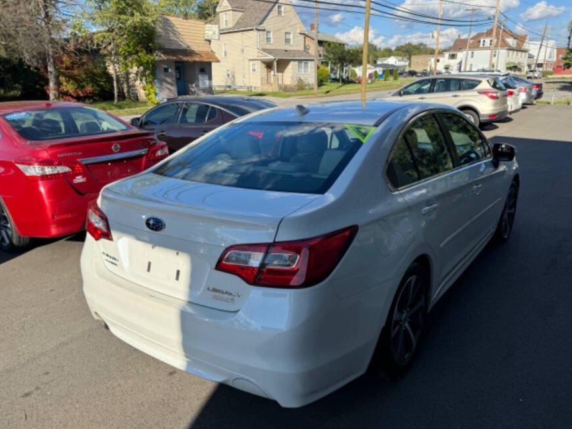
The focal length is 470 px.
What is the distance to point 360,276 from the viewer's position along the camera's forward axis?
7.54 feet

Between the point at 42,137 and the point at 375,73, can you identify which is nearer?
the point at 42,137

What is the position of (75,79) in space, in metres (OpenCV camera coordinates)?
(-13.34, -8.59, 30.35)

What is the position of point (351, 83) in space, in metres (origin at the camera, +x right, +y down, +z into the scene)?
(7.67, -15.37, 55.98)

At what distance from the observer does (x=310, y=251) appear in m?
2.11

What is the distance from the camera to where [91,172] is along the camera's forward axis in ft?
15.7

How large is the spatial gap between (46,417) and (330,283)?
1.84 metres

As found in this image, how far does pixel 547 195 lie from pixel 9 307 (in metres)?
7.30

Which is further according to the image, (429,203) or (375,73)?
(375,73)

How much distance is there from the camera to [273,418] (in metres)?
2.65

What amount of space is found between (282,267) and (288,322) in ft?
0.80

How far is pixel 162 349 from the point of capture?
2487 mm

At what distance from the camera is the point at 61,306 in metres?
3.96

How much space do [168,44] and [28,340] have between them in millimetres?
33555

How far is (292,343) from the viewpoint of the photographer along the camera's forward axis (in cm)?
208

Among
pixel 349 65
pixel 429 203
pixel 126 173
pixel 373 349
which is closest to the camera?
pixel 373 349

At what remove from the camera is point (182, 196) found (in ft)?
8.41

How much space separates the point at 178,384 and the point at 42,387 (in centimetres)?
84

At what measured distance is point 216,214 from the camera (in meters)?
2.28

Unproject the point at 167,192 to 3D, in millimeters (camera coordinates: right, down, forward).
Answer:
(-663, -123, 2652)

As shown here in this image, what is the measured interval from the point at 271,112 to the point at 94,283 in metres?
1.83

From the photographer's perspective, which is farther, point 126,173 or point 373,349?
point 126,173

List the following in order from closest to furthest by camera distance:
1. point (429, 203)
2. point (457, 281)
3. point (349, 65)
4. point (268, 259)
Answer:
point (268, 259)
point (429, 203)
point (457, 281)
point (349, 65)
